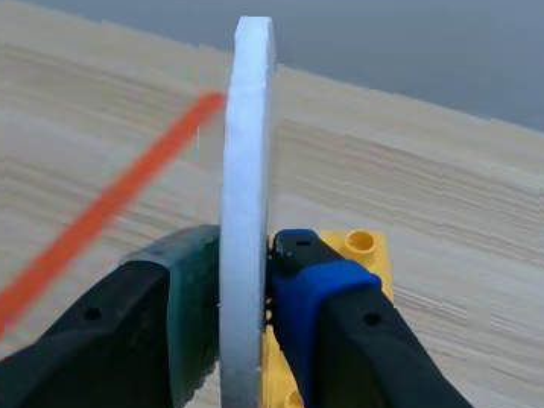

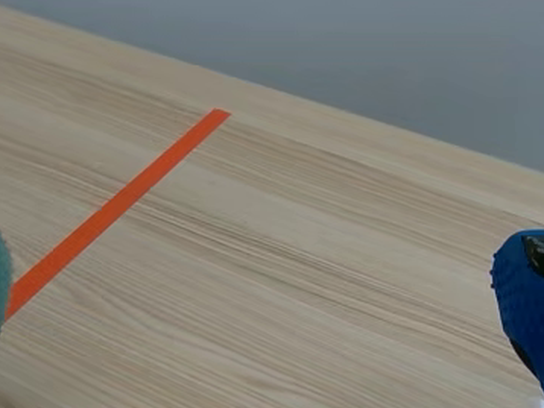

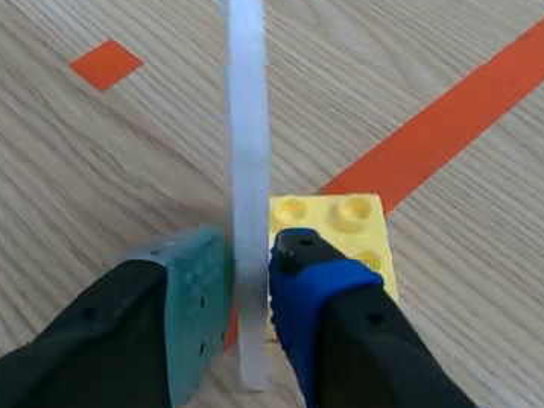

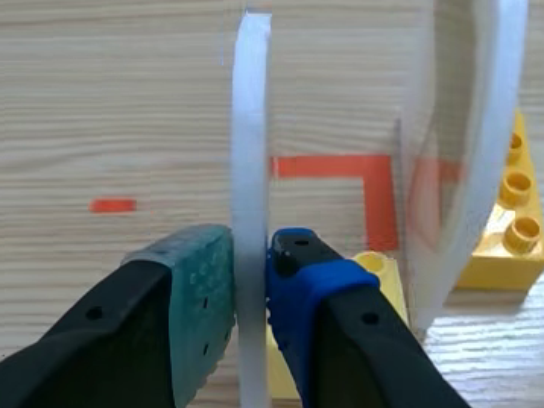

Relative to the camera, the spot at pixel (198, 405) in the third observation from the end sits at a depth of 14 in.
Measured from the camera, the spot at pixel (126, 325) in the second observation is 16 in away.
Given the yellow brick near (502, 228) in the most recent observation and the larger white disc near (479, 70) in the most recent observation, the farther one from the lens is the yellow brick.
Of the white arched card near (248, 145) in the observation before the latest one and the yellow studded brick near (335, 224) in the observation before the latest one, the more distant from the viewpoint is the yellow studded brick.
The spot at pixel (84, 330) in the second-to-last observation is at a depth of 3 in.
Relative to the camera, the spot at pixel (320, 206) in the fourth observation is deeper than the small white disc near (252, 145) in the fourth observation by 4 in.
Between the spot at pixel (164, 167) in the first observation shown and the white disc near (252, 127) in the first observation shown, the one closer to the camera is the white disc near (252, 127) in the first observation shown.
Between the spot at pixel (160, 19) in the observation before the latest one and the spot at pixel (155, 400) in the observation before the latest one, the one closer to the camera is the spot at pixel (155, 400) in the observation before the latest one.
